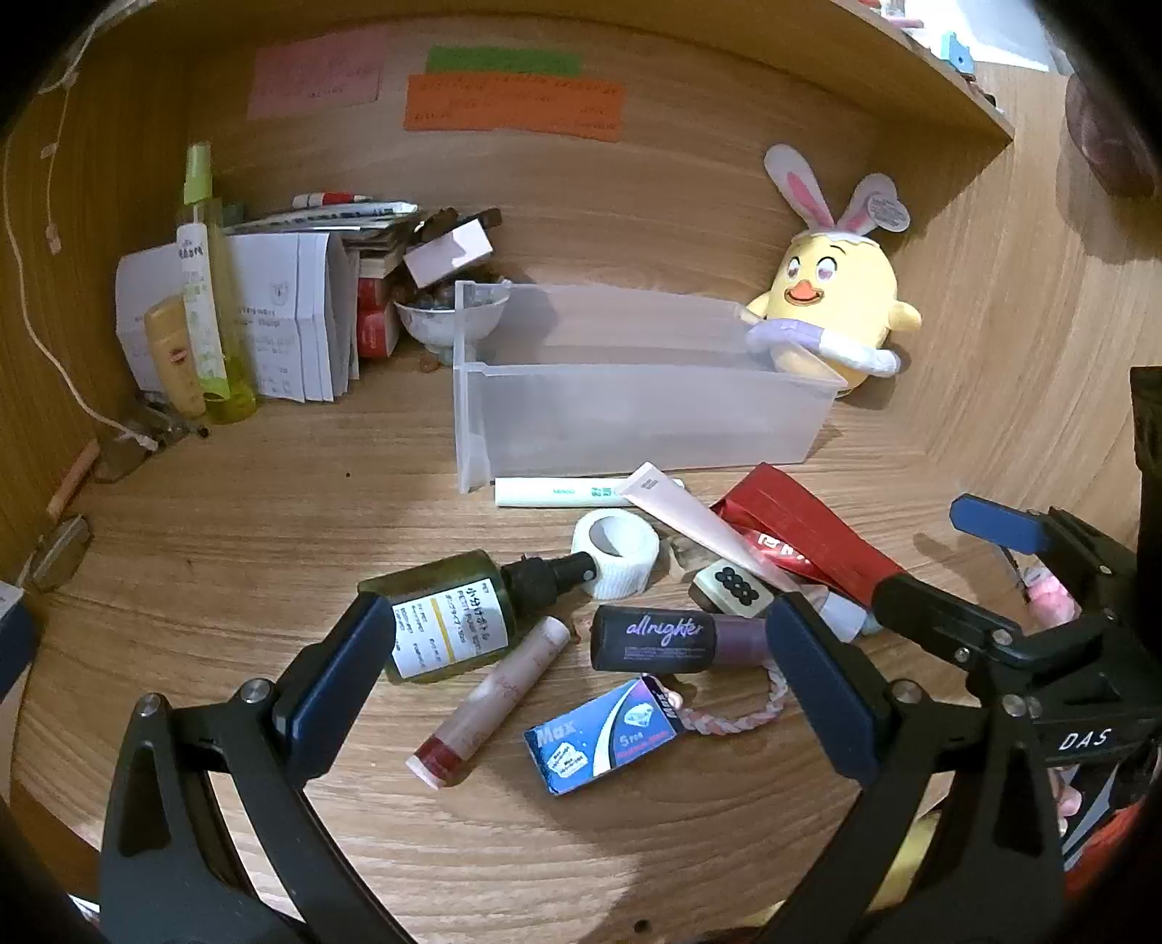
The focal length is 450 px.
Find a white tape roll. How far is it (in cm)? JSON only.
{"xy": [619, 539], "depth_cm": 21.0}
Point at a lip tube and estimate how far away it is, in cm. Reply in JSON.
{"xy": [470, 725], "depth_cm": 13.1}
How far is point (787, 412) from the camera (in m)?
0.27
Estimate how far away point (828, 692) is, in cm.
7.0
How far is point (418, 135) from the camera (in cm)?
31.4
